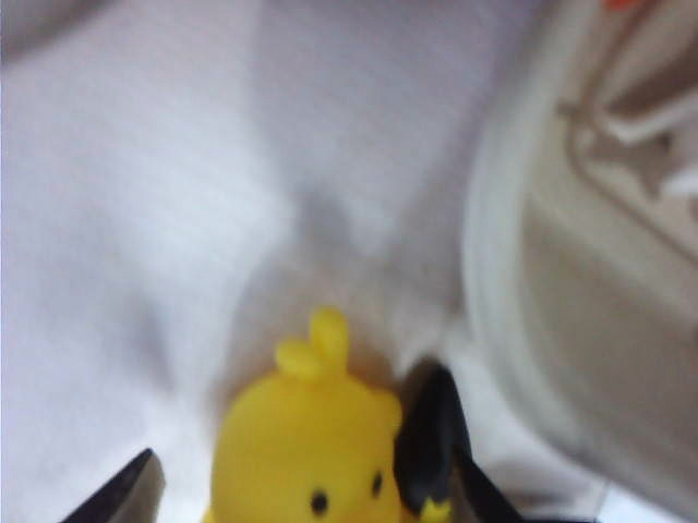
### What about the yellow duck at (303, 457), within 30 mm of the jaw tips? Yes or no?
yes

